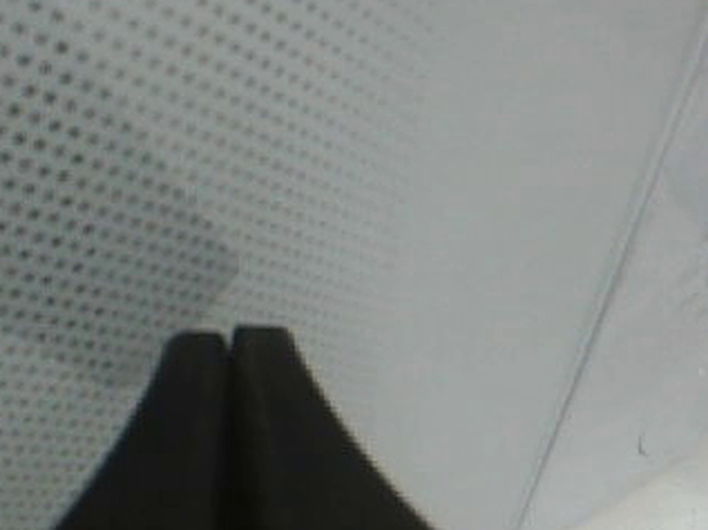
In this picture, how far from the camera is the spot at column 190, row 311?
It's roughly 0.144 metres from the lens.
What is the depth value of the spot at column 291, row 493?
About 0.087 metres from the camera.
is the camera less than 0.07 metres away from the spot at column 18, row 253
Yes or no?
no
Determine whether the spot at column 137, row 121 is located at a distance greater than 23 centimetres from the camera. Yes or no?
no
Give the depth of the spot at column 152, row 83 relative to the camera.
Looks like 0.119 metres.
